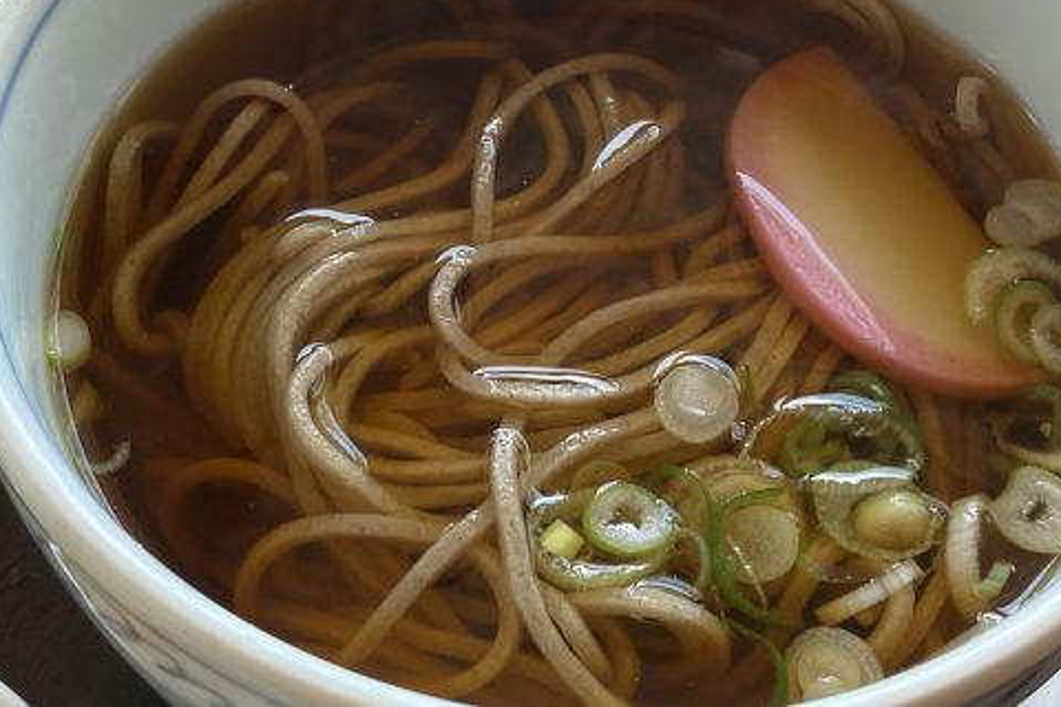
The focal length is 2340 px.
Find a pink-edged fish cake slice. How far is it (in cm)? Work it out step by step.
Pixel: (860, 230)
Edges: (759, 80), (975, 394)
Apparent size = √((975 - 759)² + (394 - 80)²) = 381 px
Real size ≈ 5.0 cm
Depth = focal length · real size / apparent size = 2340 · 5.0 / 381 = 30.7 cm
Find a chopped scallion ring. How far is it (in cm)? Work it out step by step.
Pixel: (830, 663)
Edges: (788, 666), (878, 659)
Apparent size = √((878 - 788)² + (666 - 659)²) = 90 px
Real size ≈ 1.1 cm
Depth = focal length · real size / apparent size = 2340 · 1.1 / 90 = 28.6 cm
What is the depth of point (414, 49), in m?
0.321
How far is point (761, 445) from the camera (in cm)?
28.9
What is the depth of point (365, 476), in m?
0.281
